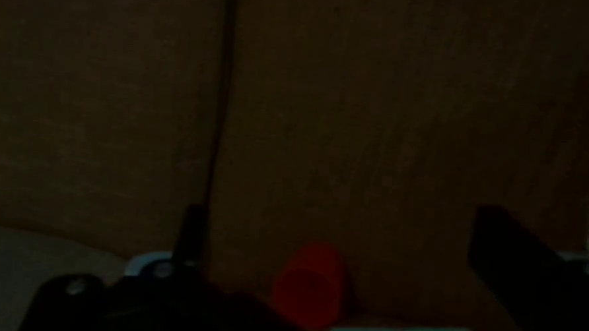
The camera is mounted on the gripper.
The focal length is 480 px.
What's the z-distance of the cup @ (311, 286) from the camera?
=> Approximately 22.7 in.
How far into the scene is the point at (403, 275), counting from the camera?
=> Maybe 22.9 in.
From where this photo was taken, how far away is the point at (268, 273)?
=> I'd estimate 24.6 in.
